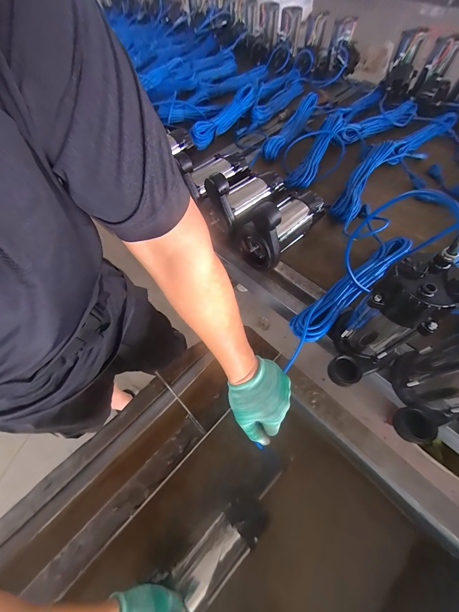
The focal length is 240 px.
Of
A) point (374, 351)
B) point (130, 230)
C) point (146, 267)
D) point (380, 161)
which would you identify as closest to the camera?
point (130, 230)

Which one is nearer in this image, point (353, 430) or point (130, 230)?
point (130, 230)

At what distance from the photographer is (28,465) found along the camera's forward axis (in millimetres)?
1007

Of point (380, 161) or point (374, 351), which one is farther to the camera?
point (380, 161)

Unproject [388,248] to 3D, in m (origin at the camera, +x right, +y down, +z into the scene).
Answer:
(0.382, -0.138, 0.585)

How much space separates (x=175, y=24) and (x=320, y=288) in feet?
5.494

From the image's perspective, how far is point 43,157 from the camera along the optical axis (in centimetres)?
18.6

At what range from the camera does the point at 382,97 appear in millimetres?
837

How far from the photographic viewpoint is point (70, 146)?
0.179 meters

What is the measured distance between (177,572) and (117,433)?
266 millimetres

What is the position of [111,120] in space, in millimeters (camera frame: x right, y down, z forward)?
(-86, -135, 177)

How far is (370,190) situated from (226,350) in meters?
0.809

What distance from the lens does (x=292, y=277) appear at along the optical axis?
1.956 feet

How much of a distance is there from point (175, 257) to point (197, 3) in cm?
162.8

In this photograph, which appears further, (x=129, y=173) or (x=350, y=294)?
(x=350, y=294)

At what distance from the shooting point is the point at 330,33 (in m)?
0.957

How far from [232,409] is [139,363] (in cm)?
30.1

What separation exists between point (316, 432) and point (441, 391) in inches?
12.25

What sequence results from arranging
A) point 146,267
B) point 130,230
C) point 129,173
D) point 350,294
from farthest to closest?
point 350,294 → point 146,267 → point 130,230 → point 129,173

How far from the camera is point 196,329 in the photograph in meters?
0.342

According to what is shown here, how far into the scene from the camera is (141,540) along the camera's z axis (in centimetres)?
44.0

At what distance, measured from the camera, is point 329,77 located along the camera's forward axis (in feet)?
3.552

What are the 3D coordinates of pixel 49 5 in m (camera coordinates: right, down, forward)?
(-0.102, -0.170, 0.138)
